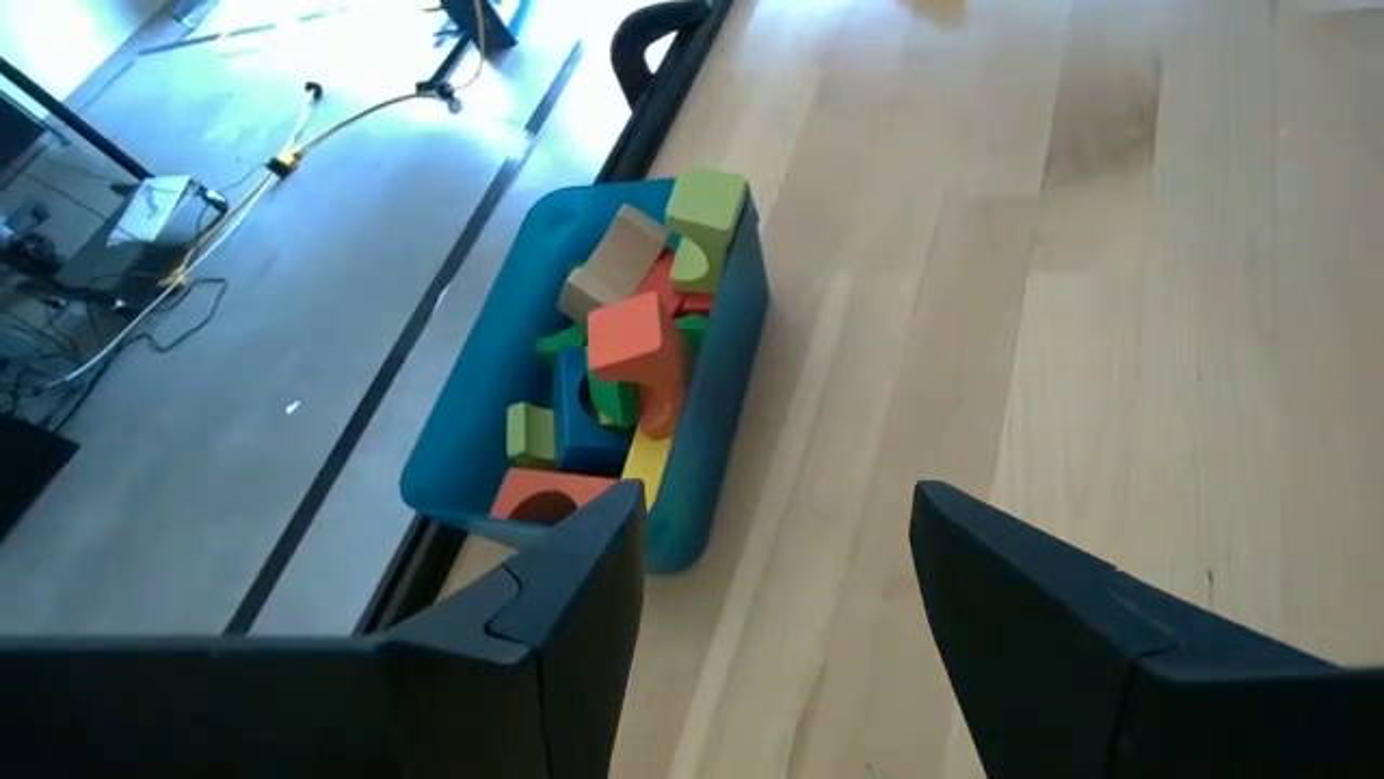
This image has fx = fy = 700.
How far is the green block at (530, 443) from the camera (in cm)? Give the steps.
True span ≈ 3.0 cm
Endpoints: (530, 405), (530, 466)
Span in pixels = 466 − 405 = 61 px
Distance = focal length × true span ÷ span in pixels = 700 × 3.0 ÷ 61 = 34.4 cm
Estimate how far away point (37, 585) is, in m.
1.90
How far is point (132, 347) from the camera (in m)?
2.40
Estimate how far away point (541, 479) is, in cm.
32.1
